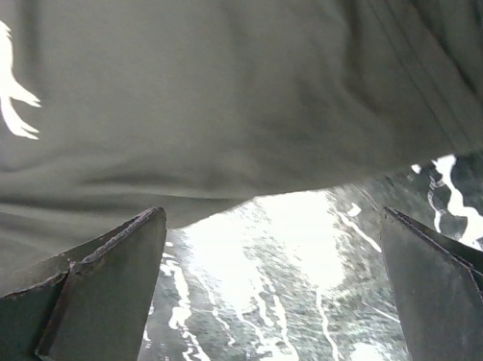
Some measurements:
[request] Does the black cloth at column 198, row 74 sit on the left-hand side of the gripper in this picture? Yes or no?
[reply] Yes
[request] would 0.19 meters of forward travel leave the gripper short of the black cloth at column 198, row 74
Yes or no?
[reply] No
